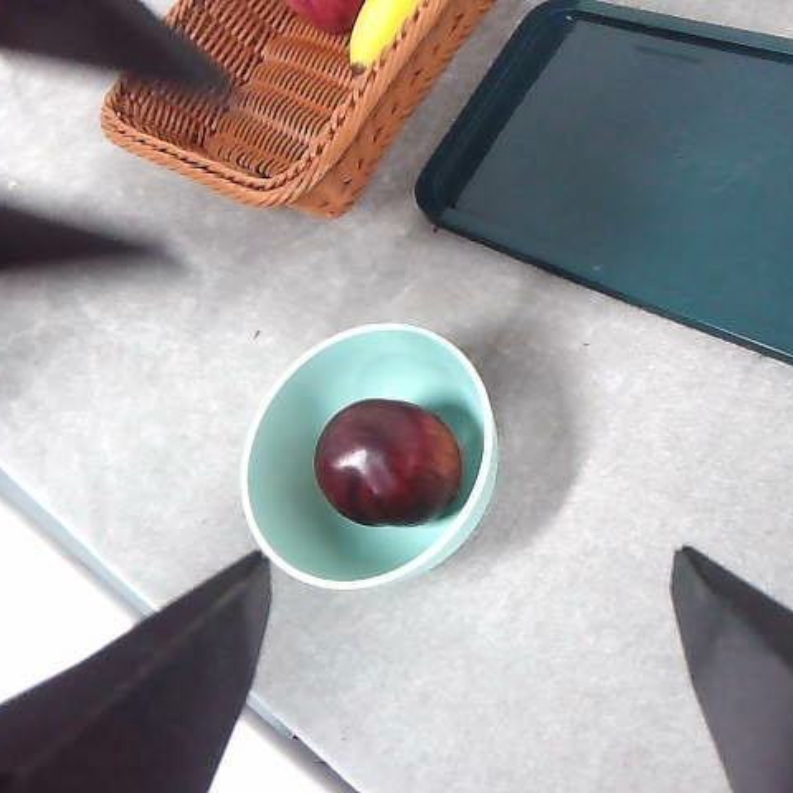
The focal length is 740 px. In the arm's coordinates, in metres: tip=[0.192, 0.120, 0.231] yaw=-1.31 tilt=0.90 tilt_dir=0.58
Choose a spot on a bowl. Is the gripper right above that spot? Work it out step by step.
Bowl: at (284, 445)
Spot straight below the gripper: (662, 693)
Error right in the image ≈ -0.154 m
Error up in the image ≈ 0.105 m
Image right, in the arm's axes = (cos(yaw), sin(yaw)) = (cos(-1.31), sin(-1.31)) = (0.258, -0.966)
Image up, in the arm's axes = (-sin(yaw), cos(yaw)) = (0.966, 0.258)
Move = error right × image right + error up × image up = -0.154 × (0.258, -0.966) + 0.105 × (0.966, 0.258) = (0.062, 0.176) m
Target = tip + move = (0.192, 0.120) + (0.062, 0.176) = (0.254, 0.296) m
Distance to move = √(0.062² + 0.176²) = 0.187 m
Lined up (within 0.02 m)? 0.187 ≥ 0.02, so no
